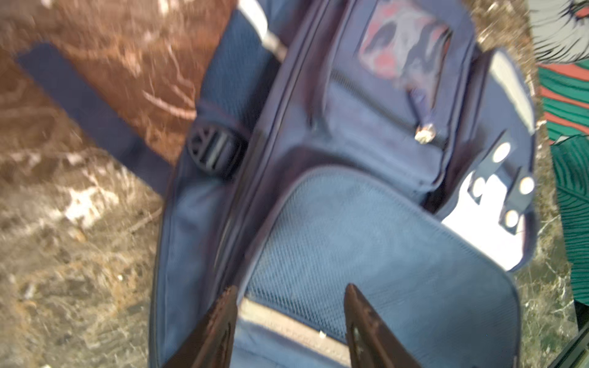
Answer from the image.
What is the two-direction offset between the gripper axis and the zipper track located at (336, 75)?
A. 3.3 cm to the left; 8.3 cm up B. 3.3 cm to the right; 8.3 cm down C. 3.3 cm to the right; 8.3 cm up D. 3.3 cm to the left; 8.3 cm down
C. 3.3 cm to the right; 8.3 cm up
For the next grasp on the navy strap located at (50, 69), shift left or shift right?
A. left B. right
A. left
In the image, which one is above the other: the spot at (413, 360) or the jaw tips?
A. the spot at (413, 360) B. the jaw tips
B. the jaw tips
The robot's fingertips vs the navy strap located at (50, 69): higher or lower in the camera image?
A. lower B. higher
A. lower
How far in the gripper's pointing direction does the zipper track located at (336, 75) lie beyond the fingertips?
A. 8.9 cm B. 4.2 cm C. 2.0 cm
A. 8.9 cm
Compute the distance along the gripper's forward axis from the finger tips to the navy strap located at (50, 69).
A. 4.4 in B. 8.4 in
A. 4.4 in
